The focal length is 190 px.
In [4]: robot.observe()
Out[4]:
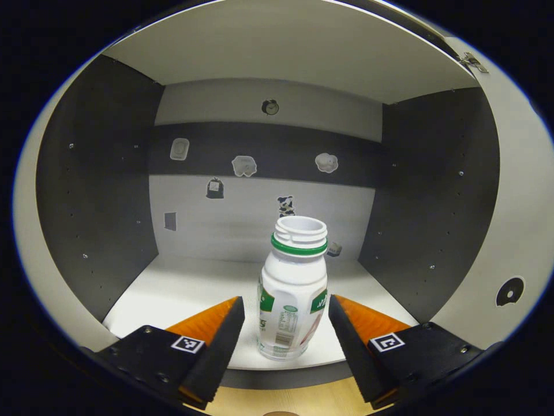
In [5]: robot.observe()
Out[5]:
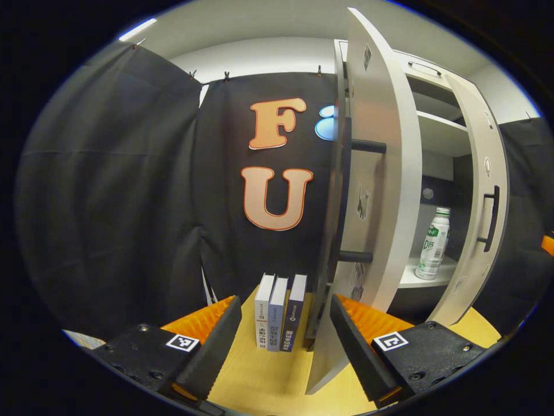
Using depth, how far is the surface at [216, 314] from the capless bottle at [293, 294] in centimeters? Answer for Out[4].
5.9 cm
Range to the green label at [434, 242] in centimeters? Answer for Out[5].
31.5 cm
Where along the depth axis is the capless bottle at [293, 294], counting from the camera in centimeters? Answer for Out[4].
10.9 cm
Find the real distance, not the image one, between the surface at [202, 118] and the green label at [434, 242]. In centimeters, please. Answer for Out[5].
124.3 cm
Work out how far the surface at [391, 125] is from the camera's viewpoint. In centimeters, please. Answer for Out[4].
29.6 cm
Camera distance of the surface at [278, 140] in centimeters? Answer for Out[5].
84.5 cm
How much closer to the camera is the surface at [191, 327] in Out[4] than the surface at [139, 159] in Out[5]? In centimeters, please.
48.3 cm
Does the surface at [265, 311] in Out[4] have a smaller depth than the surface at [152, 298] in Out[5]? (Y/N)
Y
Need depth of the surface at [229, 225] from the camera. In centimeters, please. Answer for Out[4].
36.6 cm
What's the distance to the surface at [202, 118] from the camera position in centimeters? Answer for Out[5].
92.0 cm
